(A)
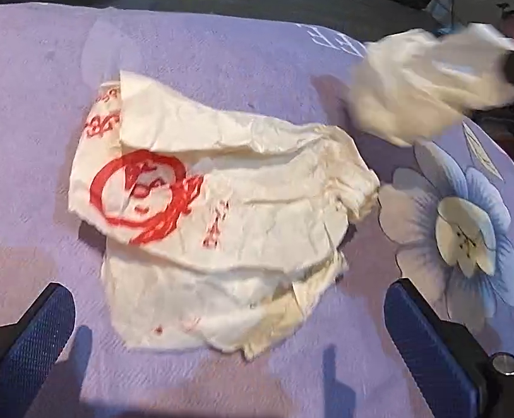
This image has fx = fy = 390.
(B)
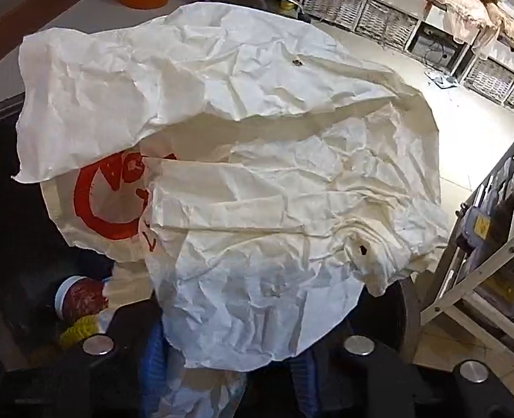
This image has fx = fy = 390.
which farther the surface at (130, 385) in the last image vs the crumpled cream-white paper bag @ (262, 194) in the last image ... The crumpled cream-white paper bag @ (262, 194) in the last image
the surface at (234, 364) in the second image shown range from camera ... 8.7 centimeters
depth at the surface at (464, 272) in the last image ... 74.0 centimeters
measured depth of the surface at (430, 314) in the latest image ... 80.7 centimeters
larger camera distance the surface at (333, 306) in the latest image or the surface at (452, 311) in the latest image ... The surface at (452, 311) in the latest image
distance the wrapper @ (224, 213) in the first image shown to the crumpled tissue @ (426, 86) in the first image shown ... 12.8 centimeters
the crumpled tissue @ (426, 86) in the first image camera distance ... 18.9 centimeters
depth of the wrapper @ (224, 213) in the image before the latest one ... 16.1 centimeters
